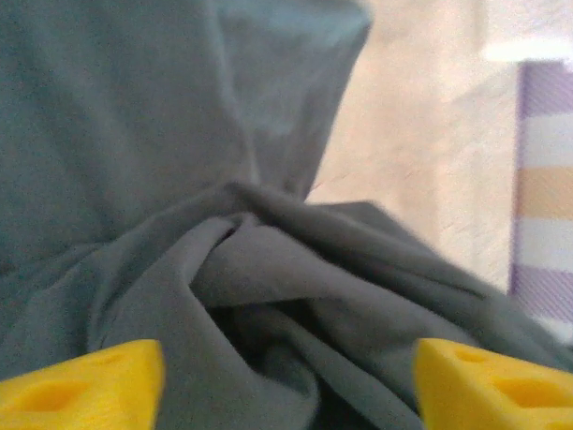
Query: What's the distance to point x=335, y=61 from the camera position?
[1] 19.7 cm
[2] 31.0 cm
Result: 2
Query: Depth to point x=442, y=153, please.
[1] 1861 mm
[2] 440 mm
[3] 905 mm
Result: 2
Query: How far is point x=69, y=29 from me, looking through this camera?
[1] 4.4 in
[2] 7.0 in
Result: 2
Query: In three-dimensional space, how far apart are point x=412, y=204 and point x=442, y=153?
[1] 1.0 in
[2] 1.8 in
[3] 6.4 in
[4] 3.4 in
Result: 4
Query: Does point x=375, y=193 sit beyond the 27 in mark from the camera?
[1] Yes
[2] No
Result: 2
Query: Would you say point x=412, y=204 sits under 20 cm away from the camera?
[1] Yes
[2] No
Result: 2
